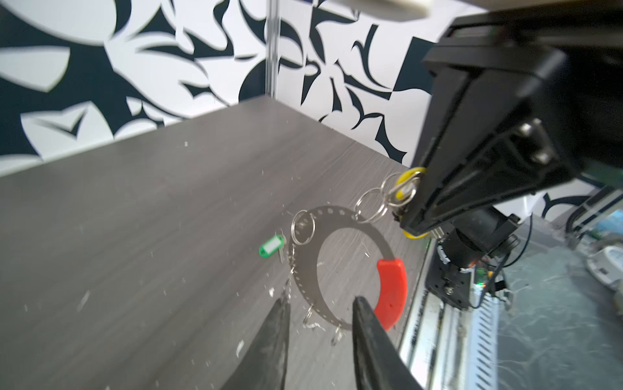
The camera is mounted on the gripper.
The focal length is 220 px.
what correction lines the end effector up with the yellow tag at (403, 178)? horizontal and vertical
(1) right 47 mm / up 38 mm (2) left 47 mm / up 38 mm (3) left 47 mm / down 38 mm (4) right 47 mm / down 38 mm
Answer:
1
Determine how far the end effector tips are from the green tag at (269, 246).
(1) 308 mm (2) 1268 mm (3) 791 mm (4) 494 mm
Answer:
1
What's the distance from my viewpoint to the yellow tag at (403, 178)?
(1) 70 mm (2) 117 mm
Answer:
2
